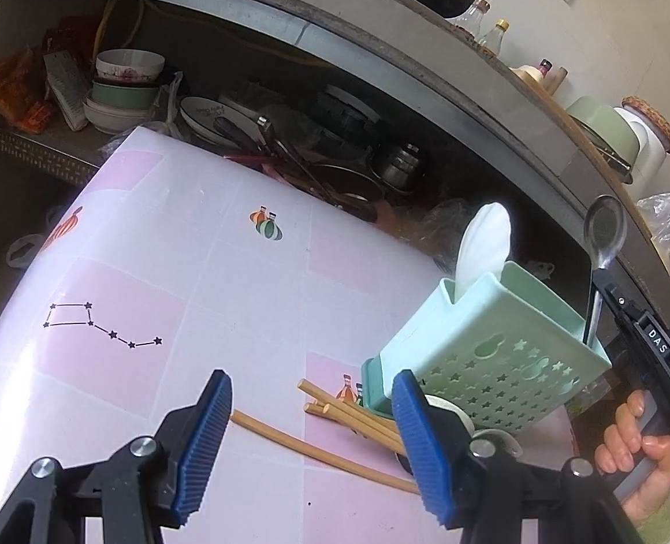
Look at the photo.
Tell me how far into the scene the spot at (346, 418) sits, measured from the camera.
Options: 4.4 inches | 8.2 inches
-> 8.2 inches
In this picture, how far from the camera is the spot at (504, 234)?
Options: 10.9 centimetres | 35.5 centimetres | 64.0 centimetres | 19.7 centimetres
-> 19.7 centimetres
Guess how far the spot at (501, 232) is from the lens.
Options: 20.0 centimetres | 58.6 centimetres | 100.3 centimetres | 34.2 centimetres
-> 20.0 centimetres
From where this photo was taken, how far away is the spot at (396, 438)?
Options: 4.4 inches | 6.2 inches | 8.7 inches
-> 8.7 inches
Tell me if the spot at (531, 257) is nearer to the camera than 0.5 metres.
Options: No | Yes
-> No
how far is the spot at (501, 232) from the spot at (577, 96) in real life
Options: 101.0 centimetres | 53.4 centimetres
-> 101.0 centimetres
